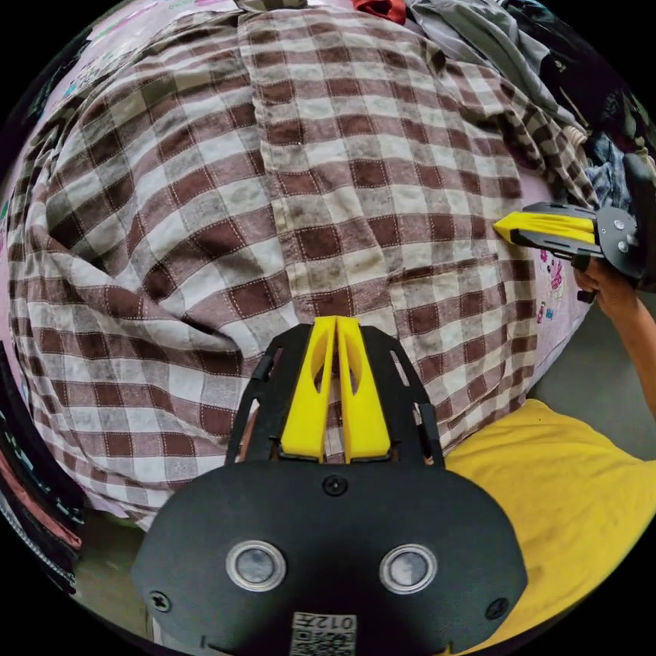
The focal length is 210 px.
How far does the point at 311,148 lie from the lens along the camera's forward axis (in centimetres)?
15.0

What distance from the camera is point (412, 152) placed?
16.3 cm

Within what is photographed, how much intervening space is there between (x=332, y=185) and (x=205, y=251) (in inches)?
4.73

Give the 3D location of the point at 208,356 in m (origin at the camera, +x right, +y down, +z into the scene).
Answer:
(-0.104, 0.025, 0.169)

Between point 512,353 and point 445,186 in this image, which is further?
point 512,353

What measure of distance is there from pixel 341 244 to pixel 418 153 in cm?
13.7

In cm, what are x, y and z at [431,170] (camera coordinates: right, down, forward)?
(10.8, -16.3, 17.1)

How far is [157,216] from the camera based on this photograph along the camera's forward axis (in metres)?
0.132

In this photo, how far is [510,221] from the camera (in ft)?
0.598

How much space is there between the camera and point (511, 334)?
0.242m

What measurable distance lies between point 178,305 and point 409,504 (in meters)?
0.195

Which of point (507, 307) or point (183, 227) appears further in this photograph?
point (507, 307)

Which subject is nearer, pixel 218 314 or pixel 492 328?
pixel 218 314

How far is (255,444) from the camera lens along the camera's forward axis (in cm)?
6.2

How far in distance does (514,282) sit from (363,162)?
245mm

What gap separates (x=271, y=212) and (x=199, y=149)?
0.096 m

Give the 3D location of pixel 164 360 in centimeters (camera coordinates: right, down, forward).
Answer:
(-15.1, 3.0, 16.3)

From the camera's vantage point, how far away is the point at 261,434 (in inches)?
2.56

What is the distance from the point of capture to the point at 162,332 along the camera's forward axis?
0.148 m

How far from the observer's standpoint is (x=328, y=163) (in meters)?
0.155
